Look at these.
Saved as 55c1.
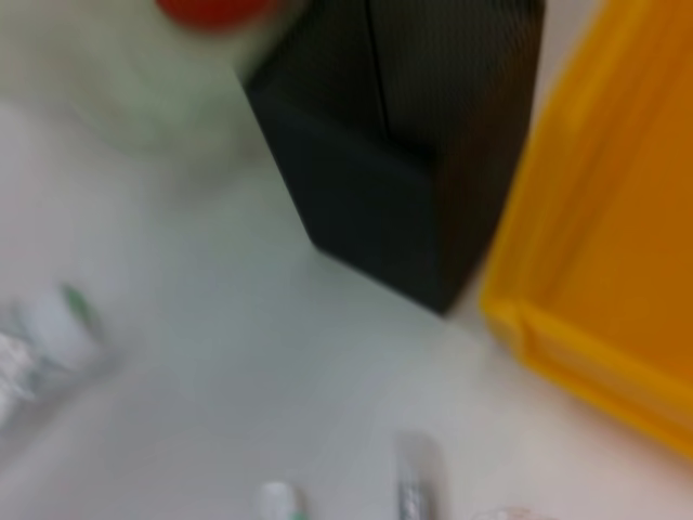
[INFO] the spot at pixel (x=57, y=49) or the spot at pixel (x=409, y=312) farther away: The spot at pixel (x=57, y=49)
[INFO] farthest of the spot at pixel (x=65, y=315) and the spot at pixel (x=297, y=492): The spot at pixel (x=65, y=315)
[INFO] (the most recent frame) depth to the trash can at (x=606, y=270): 31 cm
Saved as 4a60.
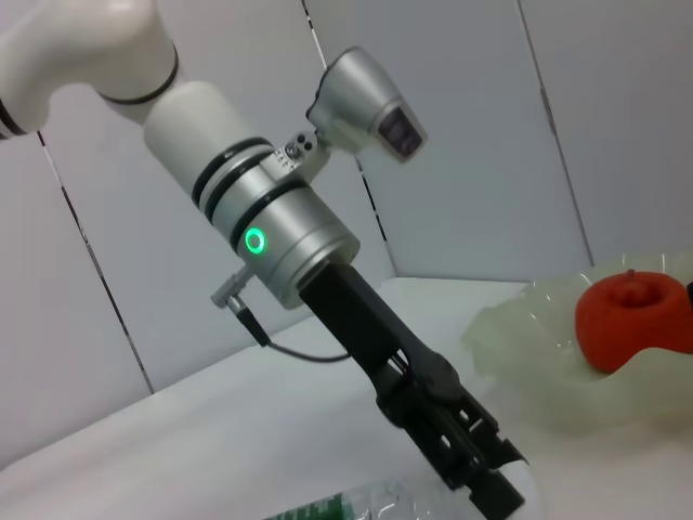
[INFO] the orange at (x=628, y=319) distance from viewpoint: 47 cm
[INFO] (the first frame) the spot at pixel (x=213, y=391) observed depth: 31 cm
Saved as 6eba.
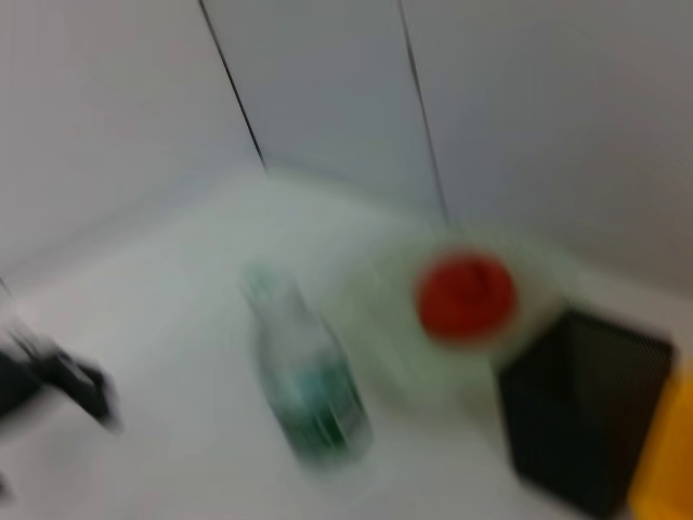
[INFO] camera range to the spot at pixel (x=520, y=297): 55 cm
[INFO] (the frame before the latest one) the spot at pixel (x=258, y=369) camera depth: 82 cm
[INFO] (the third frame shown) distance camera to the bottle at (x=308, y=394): 42 cm
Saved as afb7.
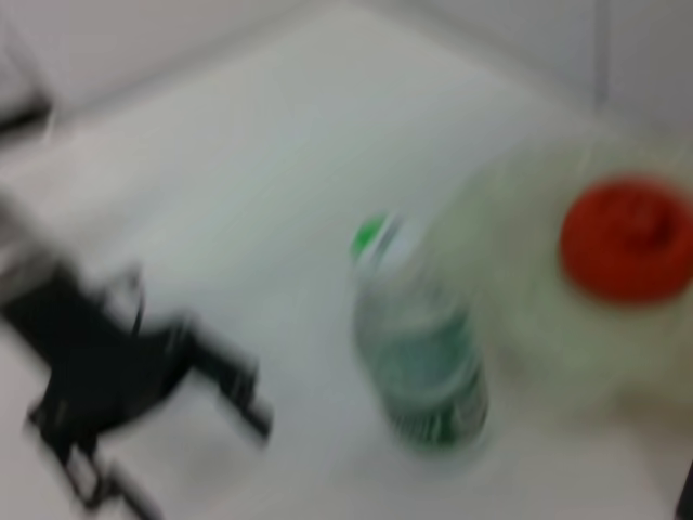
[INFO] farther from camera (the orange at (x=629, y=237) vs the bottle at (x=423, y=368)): The orange
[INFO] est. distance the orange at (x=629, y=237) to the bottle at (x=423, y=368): 17 cm
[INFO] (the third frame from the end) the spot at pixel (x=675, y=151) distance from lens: 55 cm
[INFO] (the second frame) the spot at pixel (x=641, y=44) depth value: 54 cm
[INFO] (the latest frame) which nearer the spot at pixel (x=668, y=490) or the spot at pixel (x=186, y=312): The spot at pixel (x=668, y=490)
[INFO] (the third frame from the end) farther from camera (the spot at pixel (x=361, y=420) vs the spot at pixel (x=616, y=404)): The spot at pixel (x=361, y=420)
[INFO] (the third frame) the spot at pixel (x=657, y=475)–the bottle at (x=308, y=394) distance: 20 cm
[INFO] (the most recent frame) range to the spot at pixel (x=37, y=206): 65 cm
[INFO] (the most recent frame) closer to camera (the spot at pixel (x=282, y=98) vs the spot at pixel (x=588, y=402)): The spot at pixel (x=588, y=402)
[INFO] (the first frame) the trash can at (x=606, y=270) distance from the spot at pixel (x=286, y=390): 16 cm
